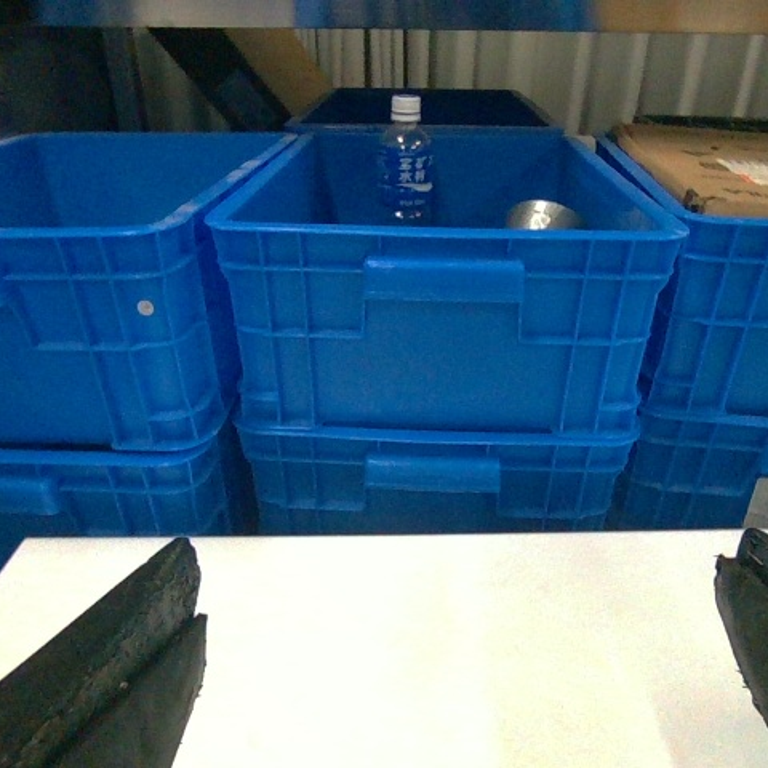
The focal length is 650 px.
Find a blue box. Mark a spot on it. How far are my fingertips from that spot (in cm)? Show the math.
Where the fingertips would meet: pixel (468, 547), depth ≈ 10.0 cm
Blue box: pixel (469, 324), depth ≈ 44.4 cm
Forward = object depth - fingertip depth = 44.4 - 10.0 = 34.4 cm
Right of the fingertips ≈ 3.0 cm
Down from the fingertips ≈ -7.5 cm
Total distance = √(forward² + right² + down²) = √(34.4² + 3.0² + (-7.5)²) = 35.3 cm
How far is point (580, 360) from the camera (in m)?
0.462
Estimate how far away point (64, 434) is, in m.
0.463
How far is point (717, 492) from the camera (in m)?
0.560
